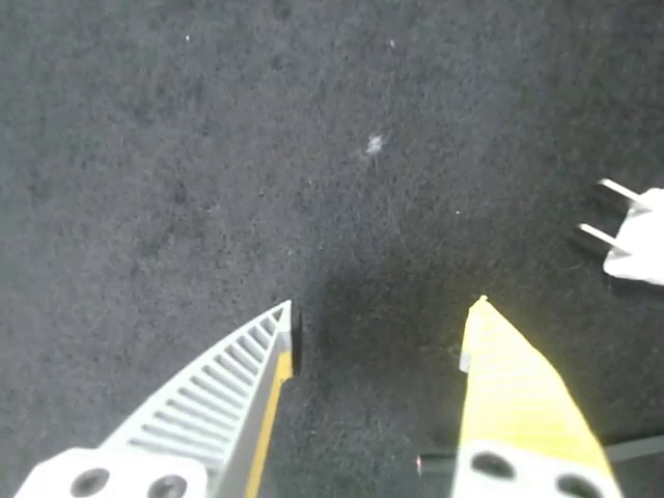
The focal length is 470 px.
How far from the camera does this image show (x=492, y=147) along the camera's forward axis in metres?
0.128

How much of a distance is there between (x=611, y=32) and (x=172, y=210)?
0.421ft

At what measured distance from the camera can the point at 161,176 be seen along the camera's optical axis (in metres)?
0.136

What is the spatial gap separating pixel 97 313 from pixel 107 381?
2.1cm

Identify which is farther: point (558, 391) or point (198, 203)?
point (198, 203)

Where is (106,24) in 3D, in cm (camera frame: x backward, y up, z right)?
(-13.4, 6.2, -6.1)

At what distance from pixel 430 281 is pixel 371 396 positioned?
0.038m

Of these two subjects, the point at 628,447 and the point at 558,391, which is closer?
the point at 558,391

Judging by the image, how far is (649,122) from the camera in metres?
0.125

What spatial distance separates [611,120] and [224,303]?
4.63 inches

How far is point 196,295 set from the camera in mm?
139

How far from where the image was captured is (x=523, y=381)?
9.2 centimetres

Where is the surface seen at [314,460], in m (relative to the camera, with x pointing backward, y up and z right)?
(-0.141, -0.064, -0.002)

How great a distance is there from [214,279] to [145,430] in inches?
2.27

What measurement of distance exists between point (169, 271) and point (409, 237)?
0.231 ft

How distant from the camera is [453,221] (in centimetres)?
13.1

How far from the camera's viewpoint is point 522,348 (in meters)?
0.103

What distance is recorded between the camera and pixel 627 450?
0.429 ft

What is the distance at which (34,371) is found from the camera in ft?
0.478

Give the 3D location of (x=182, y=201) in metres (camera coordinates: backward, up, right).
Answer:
(-0.137, 0.012, -0.040)

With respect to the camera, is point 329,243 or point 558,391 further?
point 329,243
